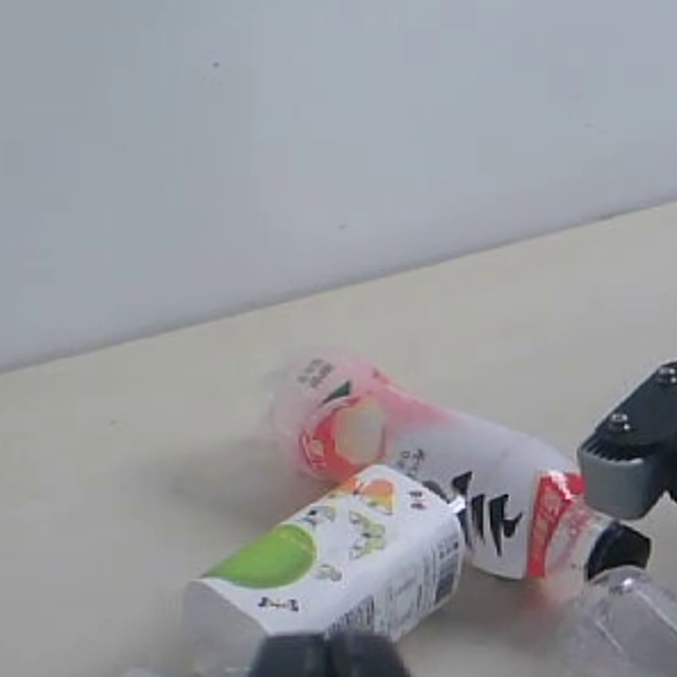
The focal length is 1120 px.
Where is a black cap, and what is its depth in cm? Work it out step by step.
Location: (621, 545)
Opposite edges: (592, 552), (647, 540)
Apparent span = sqrt((647 - 592)**2 + (552 - 540)**2) = 56 px
Physical span ~ 2.6 cm
Distance from the camera = focal length * physical span / apparent span = 1120 * 2.6 / 56 = 52.0 cm
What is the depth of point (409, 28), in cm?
69.0
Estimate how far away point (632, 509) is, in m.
0.398
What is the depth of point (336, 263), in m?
0.761
